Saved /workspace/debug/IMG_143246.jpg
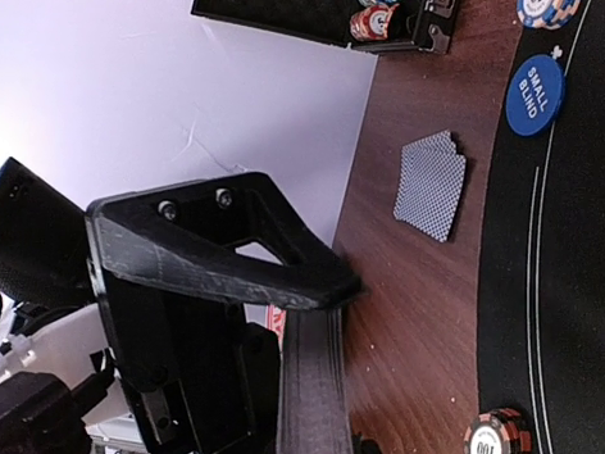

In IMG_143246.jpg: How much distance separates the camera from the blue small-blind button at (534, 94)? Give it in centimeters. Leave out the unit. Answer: 21.1
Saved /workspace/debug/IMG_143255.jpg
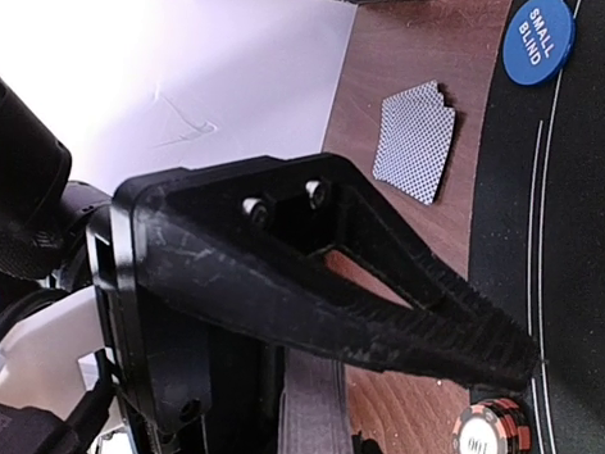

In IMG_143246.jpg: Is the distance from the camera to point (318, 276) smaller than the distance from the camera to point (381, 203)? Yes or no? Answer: yes
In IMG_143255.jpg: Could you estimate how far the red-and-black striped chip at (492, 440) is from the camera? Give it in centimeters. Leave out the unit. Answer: 16.2
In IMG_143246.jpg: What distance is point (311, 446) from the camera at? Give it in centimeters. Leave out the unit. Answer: 7.2
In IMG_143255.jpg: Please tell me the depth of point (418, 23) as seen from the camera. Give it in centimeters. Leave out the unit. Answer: 31.0
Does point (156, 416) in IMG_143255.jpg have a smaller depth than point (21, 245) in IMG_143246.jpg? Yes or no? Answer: yes
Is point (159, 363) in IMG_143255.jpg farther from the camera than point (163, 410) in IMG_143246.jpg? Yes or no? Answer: no
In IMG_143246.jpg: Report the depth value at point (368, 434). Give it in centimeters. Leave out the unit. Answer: 36.2
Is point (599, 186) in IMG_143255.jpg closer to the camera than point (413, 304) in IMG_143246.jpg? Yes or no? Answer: yes
